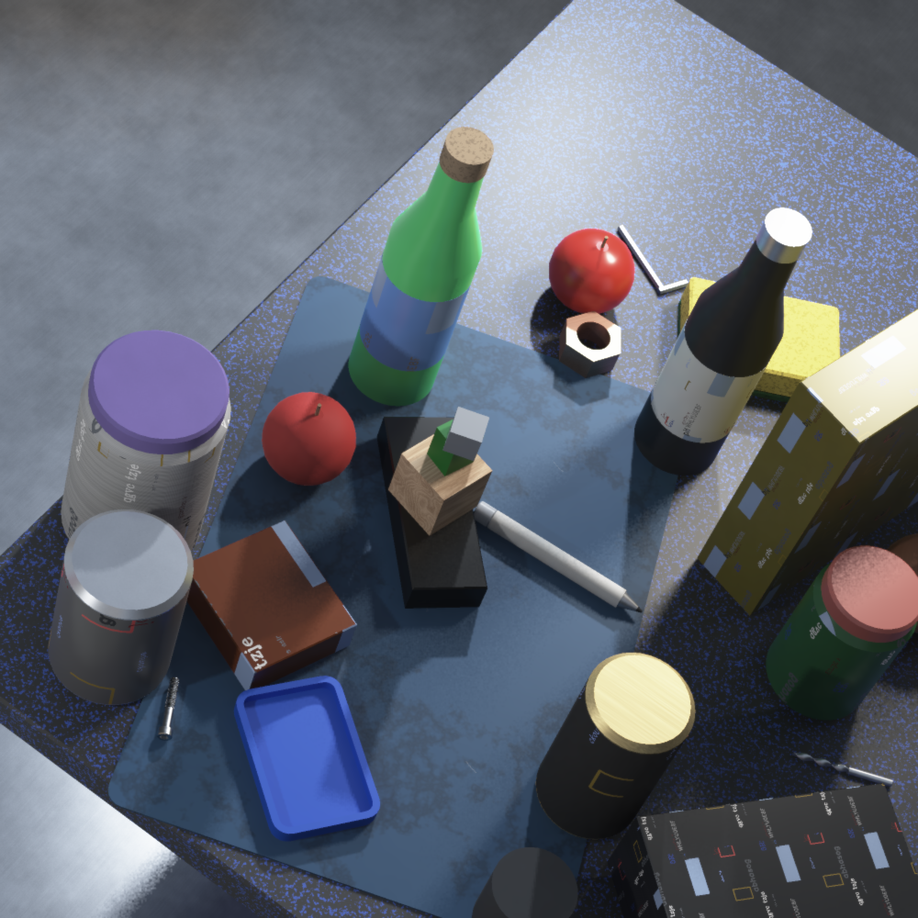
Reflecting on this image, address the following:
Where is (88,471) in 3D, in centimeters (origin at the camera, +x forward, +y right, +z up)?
(142.6, -21.9, -0.7)

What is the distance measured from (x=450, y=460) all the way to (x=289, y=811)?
0.24 m

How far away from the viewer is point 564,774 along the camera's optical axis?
1428 millimetres

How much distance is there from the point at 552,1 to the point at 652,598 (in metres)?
1.36

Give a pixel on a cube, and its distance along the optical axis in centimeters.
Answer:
[436,489], 150.5 centimeters

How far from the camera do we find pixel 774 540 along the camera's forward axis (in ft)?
5.03

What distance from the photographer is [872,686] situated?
1532 millimetres

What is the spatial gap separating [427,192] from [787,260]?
22.5cm

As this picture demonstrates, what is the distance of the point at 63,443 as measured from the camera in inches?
90.44

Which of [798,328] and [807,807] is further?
[798,328]

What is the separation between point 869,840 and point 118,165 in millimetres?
1335

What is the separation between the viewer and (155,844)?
2.09m

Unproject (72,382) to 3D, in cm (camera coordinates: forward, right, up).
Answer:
(233.9, -37.6, 7.5)

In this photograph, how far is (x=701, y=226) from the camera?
1.78 metres

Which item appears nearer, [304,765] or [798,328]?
[304,765]

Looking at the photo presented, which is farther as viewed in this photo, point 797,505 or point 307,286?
point 307,286

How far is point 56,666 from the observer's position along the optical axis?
1.44 metres

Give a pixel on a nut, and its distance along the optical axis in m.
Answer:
[592, 332], 1.682 m

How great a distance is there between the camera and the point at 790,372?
167.6 centimetres
